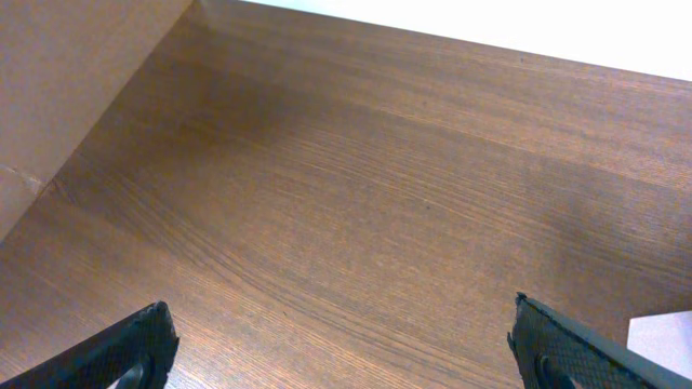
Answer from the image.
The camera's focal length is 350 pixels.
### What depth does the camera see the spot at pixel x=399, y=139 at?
About 44.7 cm

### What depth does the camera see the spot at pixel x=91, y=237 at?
About 46.5 cm

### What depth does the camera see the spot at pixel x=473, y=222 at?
About 38.7 cm

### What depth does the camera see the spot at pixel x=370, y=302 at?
About 37.0 cm

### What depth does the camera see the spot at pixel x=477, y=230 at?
About 38.2 cm

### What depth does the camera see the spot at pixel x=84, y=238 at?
About 46.6 cm

